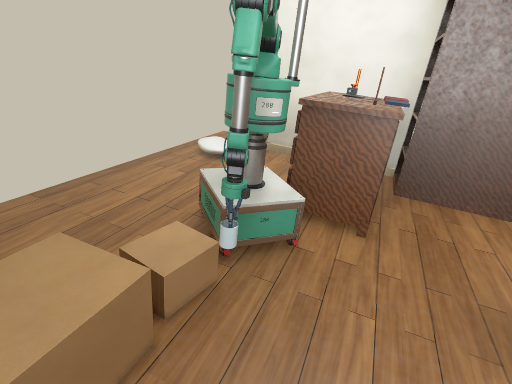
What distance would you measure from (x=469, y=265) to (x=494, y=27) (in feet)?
5.535

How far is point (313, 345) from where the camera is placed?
1162 mm

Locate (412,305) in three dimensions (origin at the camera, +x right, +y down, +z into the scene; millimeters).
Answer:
(754, 547, 1428)

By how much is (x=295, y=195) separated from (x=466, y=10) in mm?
1897

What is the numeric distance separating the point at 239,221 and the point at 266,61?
809 millimetres

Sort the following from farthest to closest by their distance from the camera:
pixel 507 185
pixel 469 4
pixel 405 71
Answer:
1. pixel 405 71
2. pixel 507 185
3. pixel 469 4

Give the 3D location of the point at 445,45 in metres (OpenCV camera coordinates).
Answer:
(1.432, -1.107, 2.239)

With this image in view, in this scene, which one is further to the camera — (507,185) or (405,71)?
(405,71)

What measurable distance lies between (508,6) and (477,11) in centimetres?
17.6

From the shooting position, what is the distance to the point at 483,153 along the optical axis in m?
2.374

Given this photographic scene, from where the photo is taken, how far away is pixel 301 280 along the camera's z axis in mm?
1509

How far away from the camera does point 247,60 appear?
3.109 ft

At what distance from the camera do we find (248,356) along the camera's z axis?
1089 mm

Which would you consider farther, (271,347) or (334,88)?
(334,88)

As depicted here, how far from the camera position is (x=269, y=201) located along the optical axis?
1.578 m

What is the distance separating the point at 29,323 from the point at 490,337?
5.615ft

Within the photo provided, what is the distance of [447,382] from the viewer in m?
1.079

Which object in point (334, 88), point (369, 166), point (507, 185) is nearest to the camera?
point (369, 166)

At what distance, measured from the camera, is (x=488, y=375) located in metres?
1.123

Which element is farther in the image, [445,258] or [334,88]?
[334,88]

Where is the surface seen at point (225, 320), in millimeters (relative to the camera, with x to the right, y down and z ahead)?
(-126, 532, 1228)

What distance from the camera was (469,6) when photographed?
6.937 ft

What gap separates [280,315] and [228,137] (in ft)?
2.594
